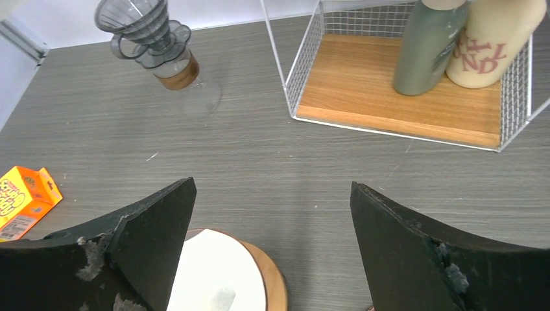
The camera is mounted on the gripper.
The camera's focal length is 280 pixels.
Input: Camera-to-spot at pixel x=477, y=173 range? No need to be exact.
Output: About 375 mm.
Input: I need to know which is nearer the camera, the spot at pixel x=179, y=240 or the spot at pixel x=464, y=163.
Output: The spot at pixel x=179, y=240.
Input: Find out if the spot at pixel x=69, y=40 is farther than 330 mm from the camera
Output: Yes.
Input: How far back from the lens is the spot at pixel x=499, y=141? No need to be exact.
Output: About 375 mm.
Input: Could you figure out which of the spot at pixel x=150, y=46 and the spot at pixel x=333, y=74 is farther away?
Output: The spot at pixel x=333, y=74.
